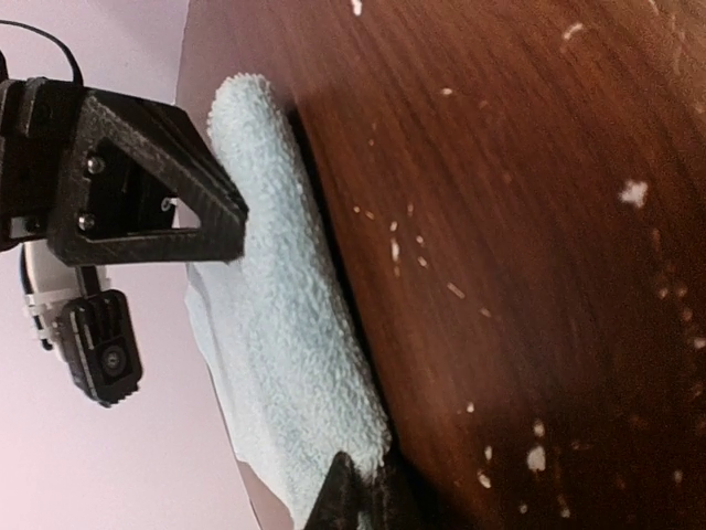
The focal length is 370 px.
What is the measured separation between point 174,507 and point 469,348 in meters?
0.54

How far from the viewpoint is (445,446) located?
0.07m

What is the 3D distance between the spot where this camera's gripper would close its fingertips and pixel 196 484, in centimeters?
48.0

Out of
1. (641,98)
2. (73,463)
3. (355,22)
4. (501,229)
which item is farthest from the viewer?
(73,463)

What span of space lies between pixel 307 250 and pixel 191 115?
0.31 m

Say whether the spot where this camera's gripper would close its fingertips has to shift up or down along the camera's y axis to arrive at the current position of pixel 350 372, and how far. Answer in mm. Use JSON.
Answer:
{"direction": "up", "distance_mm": 29}

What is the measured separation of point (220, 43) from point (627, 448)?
0.27 meters

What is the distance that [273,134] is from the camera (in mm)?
100

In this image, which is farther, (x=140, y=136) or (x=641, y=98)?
(x=140, y=136)

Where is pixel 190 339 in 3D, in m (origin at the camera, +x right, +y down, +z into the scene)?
(-0.255, 0.093, 0.505)

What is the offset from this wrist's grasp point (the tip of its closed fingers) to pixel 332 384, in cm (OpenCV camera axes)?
(-0.9, -2.6, -0.2)

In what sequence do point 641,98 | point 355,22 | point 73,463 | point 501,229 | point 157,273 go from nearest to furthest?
point 641,98 → point 501,229 → point 355,22 → point 73,463 → point 157,273

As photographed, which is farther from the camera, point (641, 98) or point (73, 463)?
point (73, 463)

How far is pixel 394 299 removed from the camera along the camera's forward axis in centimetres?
8.1

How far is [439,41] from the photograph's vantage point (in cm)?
5.6

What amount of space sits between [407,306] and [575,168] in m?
0.04

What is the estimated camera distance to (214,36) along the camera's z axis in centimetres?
21.0

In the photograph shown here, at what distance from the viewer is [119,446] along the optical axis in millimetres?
403

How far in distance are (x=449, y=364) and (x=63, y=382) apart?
0.56 meters

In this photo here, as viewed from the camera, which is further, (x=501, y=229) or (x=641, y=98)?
(x=501, y=229)

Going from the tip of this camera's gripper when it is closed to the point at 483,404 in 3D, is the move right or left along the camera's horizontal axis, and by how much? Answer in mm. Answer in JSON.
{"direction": "right", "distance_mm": 21}

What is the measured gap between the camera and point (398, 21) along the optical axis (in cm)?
6.4

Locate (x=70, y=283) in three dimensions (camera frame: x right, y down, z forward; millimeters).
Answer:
(-139, 3, 139)

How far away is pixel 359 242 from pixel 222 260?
4.7 cm

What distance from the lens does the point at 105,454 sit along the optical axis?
389mm

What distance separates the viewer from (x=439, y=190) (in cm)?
6.4

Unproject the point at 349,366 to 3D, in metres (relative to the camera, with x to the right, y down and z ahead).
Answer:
(-0.003, 0.022, 0.091)
